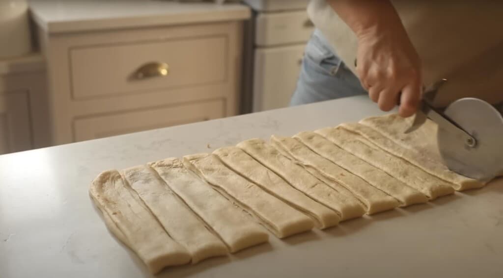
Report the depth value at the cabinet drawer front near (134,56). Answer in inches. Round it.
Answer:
88 inches.
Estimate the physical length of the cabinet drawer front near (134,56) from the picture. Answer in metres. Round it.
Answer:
0.41 metres.
